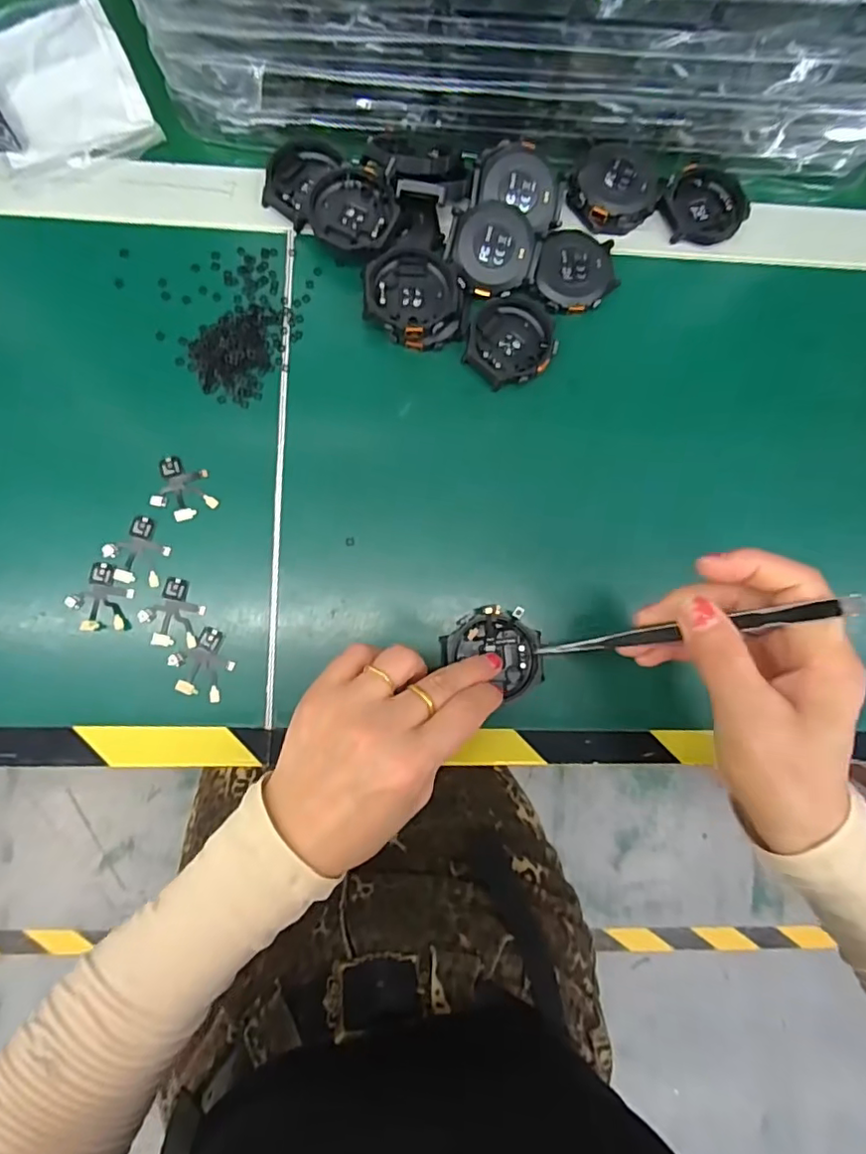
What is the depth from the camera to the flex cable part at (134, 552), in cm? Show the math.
Edge pixels: (128, 532), (158, 586)
True span across the line of sight: about 3.3 cm
Span in the image = sqrt((158 - 128)^2 + (586 - 532)^2) = 62 px
Focal length: about 570 px
Depth = focal length * true span / span in the image = 570 * 3.3 / 62 = 30.3 cm
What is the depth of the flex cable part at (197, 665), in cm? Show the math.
Edge pixels: (212, 627), (212, 704)
True span across the line of sight: about 4.0 cm
Span in the image = 704 - 627 = 77 px
Depth = focal length * true span / span in the image = 570 * 4.0 / 77 = 29.6 cm
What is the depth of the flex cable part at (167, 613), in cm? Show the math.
Edge pixels: (171, 577), (171, 647)
True span across the line of sight: about 3.7 cm
Span in the image = 647 - 577 = 70 px
Depth = focal length * true span / span in the image = 570 * 3.7 / 70 = 30.1 cm
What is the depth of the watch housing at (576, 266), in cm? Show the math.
Edge pixels: (533, 281), (618, 281)
True span across the line of sight: about 5.1 cm
Span in the image = 618 - 533 = 85 px
Depth = focal length * true span / span in the image = 570 * 5.1 / 85 = 34.2 cm
